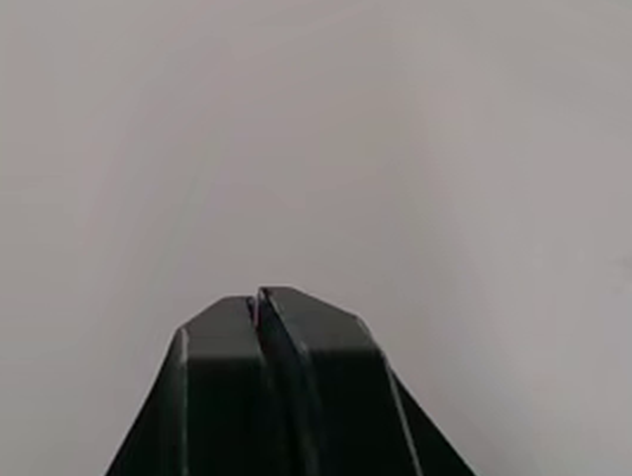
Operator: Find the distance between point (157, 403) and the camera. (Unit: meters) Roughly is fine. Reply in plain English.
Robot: The estimated depth of point (157, 403) from the camera is 0.07m.
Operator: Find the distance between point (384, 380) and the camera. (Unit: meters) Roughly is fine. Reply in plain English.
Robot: The estimated depth of point (384, 380) from the camera is 0.07m.
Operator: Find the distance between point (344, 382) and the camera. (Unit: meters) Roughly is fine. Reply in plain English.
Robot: The estimated depth of point (344, 382) from the camera is 0.07m.
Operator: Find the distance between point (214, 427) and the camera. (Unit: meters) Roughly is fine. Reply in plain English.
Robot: The estimated depth of point (214, 427) from the camera is 0.07m.
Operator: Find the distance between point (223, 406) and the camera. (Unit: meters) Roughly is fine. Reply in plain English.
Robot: The estimated depth of point (223, 406) from the camera is 0.07m.
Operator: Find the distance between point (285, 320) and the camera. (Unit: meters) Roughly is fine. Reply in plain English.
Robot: The estimated depth of point (285, 320) from the camera is 0.08m.
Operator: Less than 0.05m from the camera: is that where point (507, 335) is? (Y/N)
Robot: N
